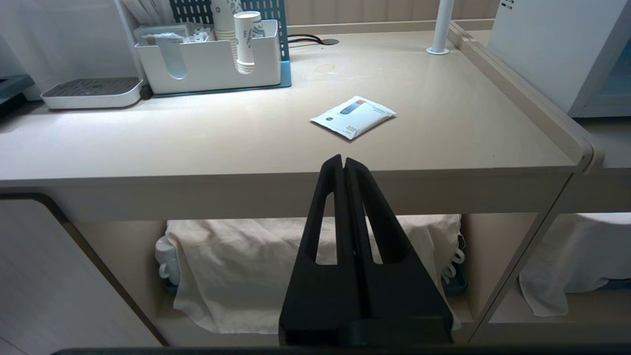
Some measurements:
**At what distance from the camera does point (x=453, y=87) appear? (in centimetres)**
65.0 cm or so.

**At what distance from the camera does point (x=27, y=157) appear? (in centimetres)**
51.6 cm or so.

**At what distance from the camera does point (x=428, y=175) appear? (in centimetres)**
45.6 cm or so.

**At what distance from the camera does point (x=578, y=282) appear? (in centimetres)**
77.0 cm or so.

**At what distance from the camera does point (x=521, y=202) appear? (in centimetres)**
50.0 cm or so.

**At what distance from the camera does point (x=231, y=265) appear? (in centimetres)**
78.4 cm or so.

